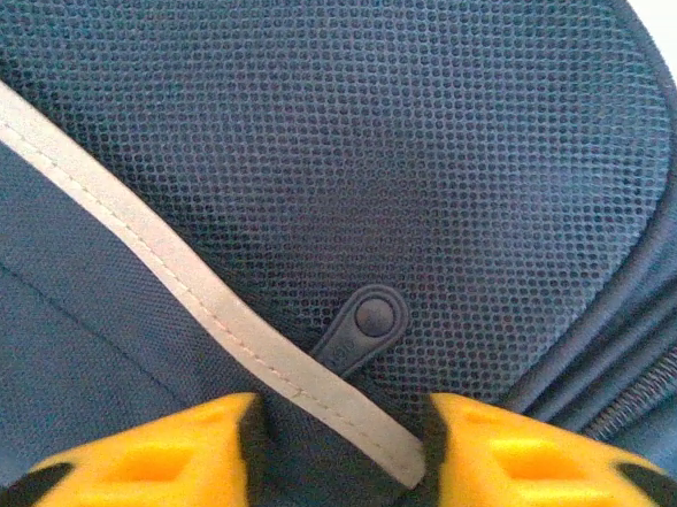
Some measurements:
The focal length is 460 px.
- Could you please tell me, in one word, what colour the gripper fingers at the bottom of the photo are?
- Yellow
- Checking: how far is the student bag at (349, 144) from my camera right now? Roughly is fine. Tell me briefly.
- About 9 centimetres.
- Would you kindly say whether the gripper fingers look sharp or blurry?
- The gripper fingers look blurry.
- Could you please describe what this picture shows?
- It is a close-up of a dark blue fabric bag with a mesh panel, a pale stitched strip, a zipper pull and part of a zipper, with two gripper fingers at the bottom edge.
